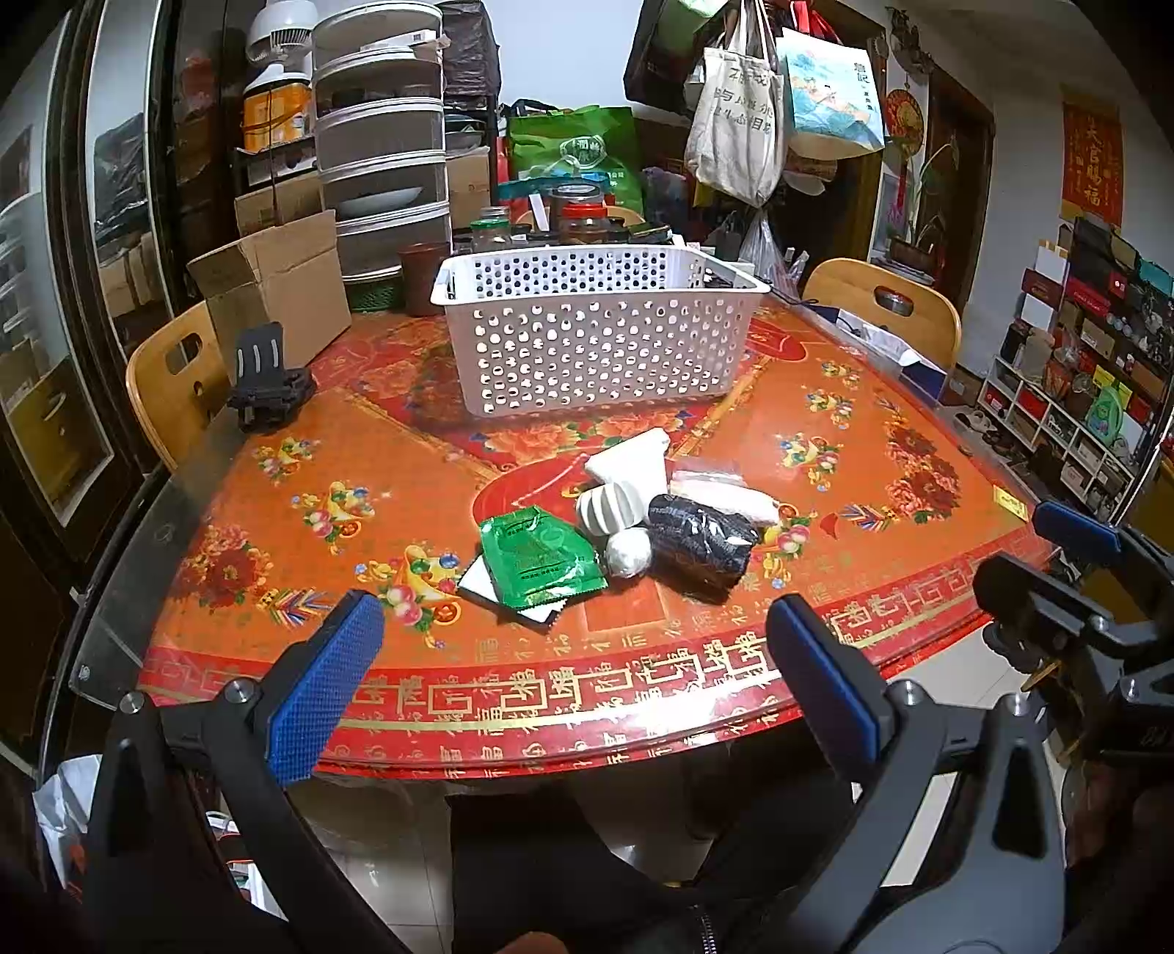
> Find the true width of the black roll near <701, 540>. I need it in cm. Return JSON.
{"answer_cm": 4.5}
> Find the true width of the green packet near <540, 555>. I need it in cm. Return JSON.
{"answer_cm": 6.4}
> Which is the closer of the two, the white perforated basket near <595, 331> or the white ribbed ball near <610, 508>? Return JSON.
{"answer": "white ribbed ball"}
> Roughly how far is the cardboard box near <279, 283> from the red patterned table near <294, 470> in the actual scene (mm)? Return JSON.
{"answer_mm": 272}
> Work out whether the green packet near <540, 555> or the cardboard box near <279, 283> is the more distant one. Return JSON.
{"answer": "cardboard box"}
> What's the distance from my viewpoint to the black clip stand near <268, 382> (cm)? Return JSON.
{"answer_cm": 40.3}
